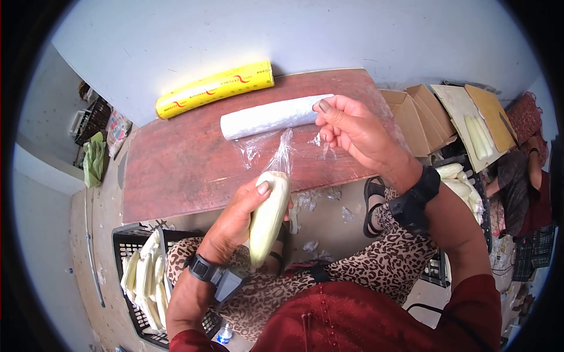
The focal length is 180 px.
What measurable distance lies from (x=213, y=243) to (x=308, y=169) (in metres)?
0.278

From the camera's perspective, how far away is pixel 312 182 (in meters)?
0.423

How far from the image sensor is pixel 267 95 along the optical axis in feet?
1.692

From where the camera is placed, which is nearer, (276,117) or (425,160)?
(276,117)

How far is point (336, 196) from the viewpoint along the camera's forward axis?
2.277 feet

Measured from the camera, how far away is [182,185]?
453 mm

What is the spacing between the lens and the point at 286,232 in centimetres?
66.9

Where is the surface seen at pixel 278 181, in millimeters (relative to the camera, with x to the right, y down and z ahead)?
(-13, 0, 230)

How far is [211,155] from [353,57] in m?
0.585

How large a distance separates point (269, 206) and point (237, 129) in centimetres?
27.1

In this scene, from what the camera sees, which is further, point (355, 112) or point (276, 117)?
point (276, 117)

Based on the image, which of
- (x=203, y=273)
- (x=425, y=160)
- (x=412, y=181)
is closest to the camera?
(x=412, y=181)

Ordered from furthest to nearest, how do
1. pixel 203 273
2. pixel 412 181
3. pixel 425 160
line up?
pixel 425 160
pixel 203 273
pixel 412 181

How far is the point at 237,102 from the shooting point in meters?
0.515

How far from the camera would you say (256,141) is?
43.9cm

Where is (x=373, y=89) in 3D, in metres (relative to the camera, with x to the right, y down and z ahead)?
(0.283, -0.310, 0.500)

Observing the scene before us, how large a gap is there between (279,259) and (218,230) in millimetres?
418

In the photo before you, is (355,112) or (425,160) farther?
(425,160)

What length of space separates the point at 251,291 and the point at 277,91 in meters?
0.549

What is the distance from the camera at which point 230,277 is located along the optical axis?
231 mm

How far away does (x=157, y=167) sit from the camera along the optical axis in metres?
0.477

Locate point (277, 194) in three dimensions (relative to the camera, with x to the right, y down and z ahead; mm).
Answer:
(-14, 16, 232)

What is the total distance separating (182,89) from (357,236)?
82.3 cm
